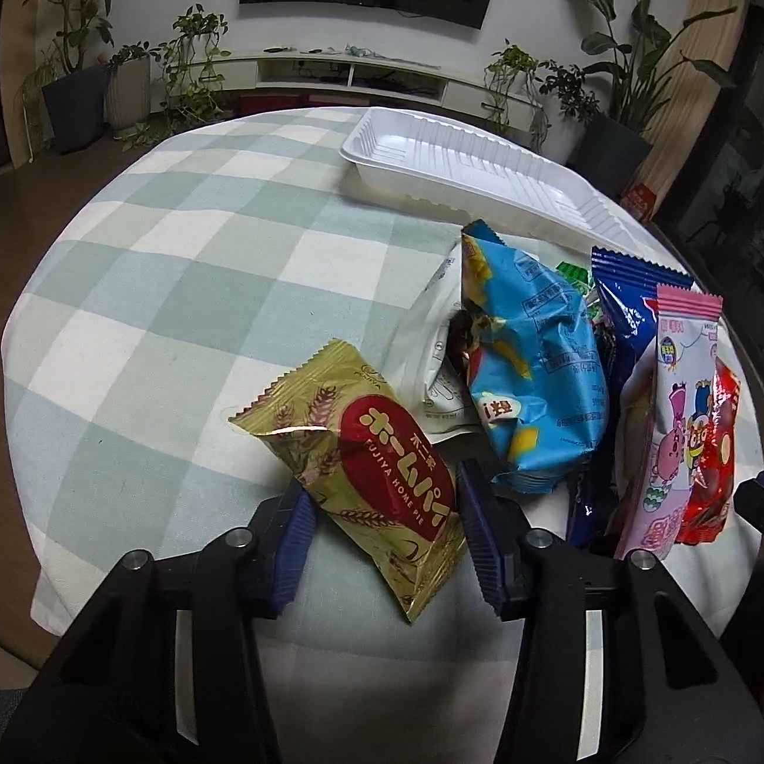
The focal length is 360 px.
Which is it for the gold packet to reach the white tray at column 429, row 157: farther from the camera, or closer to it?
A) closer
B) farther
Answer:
B)
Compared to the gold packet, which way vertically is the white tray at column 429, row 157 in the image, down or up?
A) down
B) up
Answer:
B)
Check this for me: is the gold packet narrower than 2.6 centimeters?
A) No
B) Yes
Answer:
A)
